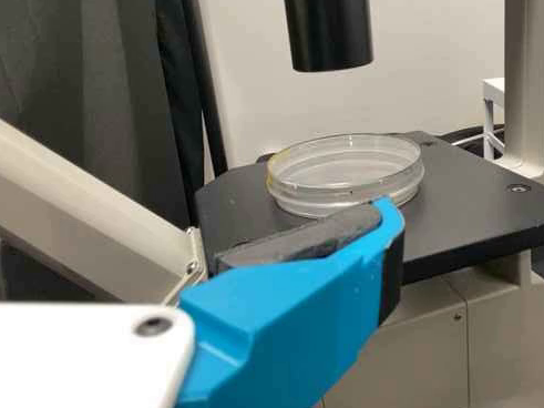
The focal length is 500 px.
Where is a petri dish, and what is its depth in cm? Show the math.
Pixel: (319, 176)
Endpoints: (267, 186), (421, 161)
Apparent span = sqrt((421 - 267)^2 + (186 - 161)^2) = 156 px
Real span: about 8.7 cm
Depth = focal length * real span / apparent span = 500 * 8.7 / 156 = 27.9 cm
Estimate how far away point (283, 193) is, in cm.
26.8
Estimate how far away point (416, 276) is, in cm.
21.6
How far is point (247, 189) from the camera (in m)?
0.324
